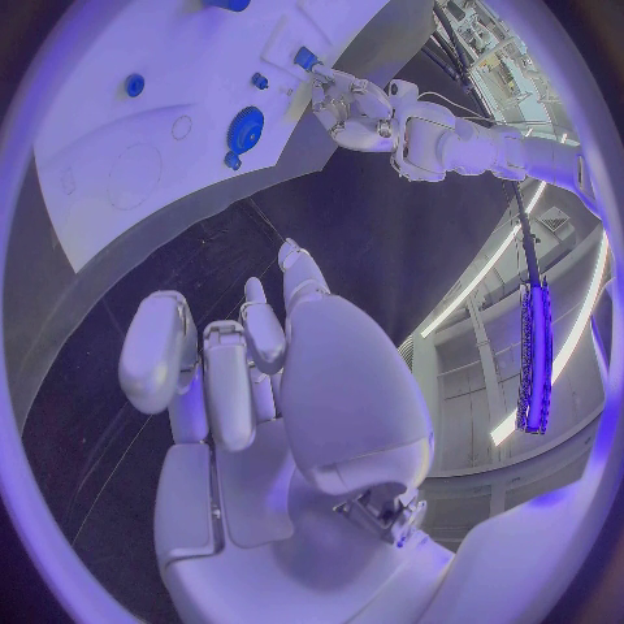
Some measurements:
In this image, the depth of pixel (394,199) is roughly 84.3 centimeters.
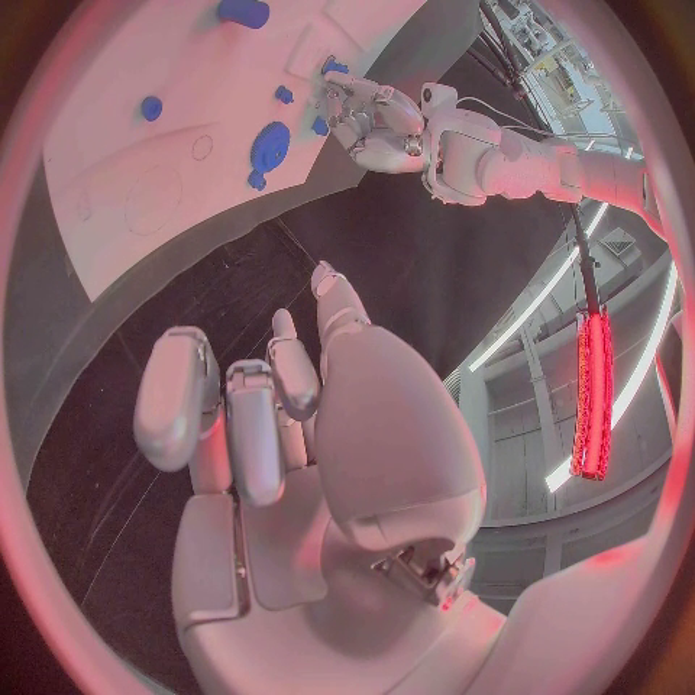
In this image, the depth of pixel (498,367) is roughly 242.7 centimeters.
